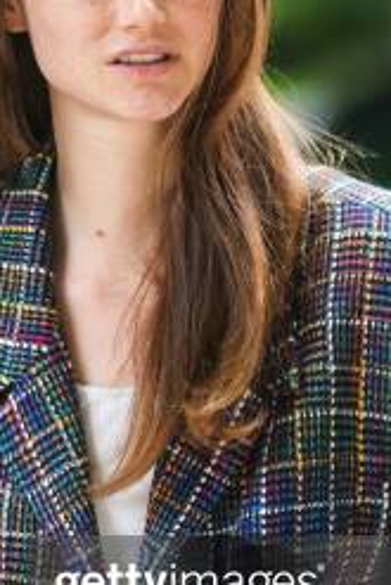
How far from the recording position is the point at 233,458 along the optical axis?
4.10 m

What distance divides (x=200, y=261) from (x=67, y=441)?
18 cm

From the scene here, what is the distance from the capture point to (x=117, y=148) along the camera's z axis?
4.32 meters

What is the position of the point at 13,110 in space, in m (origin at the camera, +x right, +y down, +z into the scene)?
(-0.15, -0.15, 4.52)

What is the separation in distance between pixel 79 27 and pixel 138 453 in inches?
13.6

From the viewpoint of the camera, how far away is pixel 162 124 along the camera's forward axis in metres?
4.31

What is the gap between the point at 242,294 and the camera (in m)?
4.12

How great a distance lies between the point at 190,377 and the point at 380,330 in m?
0.15

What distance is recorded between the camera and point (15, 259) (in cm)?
436

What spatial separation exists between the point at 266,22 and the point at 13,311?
310 millimetres

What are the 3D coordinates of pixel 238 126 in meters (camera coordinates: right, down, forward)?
(0.03, -0.13, 4.31)

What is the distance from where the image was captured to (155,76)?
4.17 m

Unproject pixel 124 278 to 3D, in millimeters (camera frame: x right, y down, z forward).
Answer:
(-58, -12, 4356)

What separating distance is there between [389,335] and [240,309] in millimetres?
122

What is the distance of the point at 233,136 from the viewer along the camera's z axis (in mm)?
4296

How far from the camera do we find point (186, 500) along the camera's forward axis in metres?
4.08

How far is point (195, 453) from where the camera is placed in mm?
4093

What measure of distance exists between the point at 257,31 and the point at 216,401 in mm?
345
